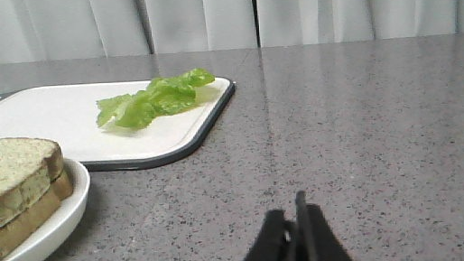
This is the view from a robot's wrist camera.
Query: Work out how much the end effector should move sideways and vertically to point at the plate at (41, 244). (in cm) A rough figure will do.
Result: left by 15 / down by 9
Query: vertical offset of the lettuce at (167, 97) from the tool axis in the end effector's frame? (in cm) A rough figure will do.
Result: down by 8
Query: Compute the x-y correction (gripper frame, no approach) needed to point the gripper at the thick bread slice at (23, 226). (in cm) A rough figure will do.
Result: left by 18 / down by 10
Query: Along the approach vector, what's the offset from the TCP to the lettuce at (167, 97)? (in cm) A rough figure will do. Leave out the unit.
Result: 38
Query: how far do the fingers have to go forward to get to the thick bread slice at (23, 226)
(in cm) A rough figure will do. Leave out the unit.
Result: 15
